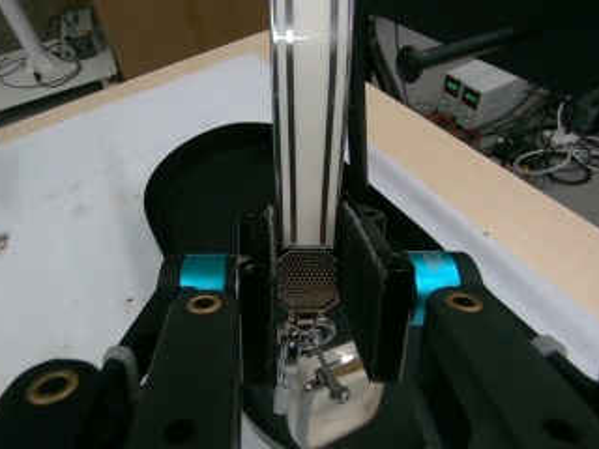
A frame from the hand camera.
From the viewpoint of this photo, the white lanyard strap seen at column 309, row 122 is 8.5 cm away.
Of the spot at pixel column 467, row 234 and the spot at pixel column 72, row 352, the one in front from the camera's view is the spot at pixel column 72, row 352.
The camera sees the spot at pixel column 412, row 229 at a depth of 27.8 cm.
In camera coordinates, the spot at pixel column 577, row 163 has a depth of 133.9 cm.
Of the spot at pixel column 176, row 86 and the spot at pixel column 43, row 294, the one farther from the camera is the spot at pixel column 176, row 86.
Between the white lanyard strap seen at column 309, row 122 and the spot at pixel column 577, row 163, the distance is 153.1 cm.
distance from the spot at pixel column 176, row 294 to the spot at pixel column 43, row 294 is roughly 28.5 cm
